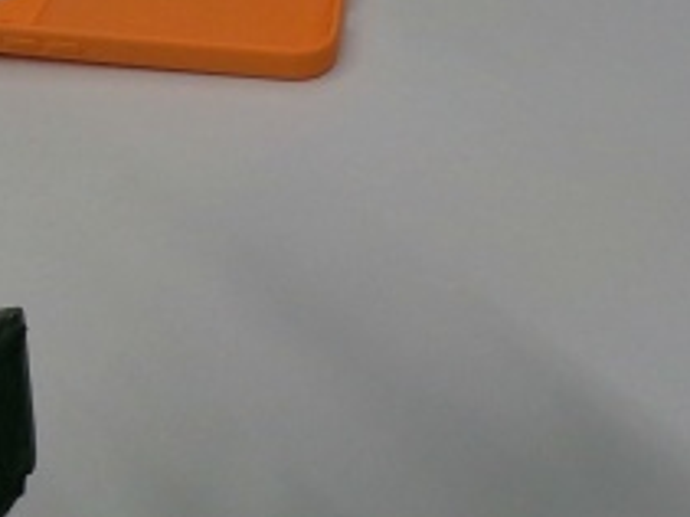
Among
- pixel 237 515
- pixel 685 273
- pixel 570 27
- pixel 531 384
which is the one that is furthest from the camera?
pixel 570 27

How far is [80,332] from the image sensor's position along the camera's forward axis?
0.173 meters

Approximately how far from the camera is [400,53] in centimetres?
24.3

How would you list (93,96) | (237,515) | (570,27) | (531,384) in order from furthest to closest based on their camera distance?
(570,27), (93,96), (531,384), (237,515)

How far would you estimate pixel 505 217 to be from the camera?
0.200m

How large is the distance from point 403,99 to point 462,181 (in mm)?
38

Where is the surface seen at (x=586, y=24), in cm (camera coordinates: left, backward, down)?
(-8.4, -25.6, -8.2)

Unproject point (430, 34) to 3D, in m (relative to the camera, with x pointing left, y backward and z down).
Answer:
(-0.029, -0.250, -0.077)

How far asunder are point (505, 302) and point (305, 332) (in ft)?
0.168

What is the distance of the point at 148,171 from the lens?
0.678ft

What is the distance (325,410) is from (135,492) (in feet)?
0.149

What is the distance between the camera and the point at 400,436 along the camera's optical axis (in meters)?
0.160

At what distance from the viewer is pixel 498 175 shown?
0.690 feet

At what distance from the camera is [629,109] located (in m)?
0.229

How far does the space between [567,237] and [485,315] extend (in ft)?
0.118

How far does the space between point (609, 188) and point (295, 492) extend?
0.125 metres

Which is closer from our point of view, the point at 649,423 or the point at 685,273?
the point at 649,423

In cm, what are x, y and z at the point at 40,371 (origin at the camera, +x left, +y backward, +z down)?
(7.3, -16.6, 2.7)

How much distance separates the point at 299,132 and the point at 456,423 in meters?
0.103

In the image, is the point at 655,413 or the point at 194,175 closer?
the point at 655,413

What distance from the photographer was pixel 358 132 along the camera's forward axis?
0.219 meters

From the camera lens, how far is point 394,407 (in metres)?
0.164

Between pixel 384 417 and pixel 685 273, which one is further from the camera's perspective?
pixel 685 273
